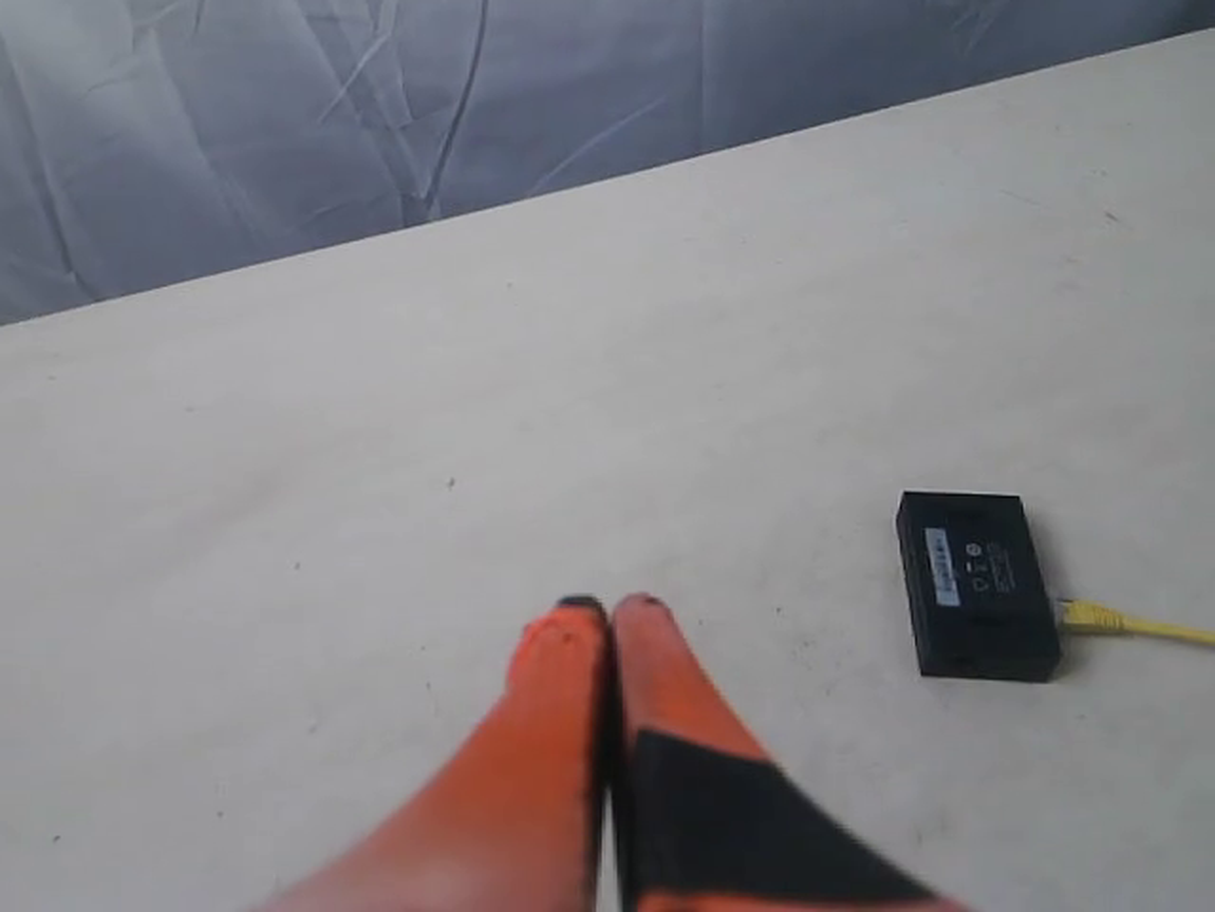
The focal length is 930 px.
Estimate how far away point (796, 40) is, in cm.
78.0
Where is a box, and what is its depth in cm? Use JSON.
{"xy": [972, 580], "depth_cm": 40.5}
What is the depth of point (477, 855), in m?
0.064
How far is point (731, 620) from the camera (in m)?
0.427
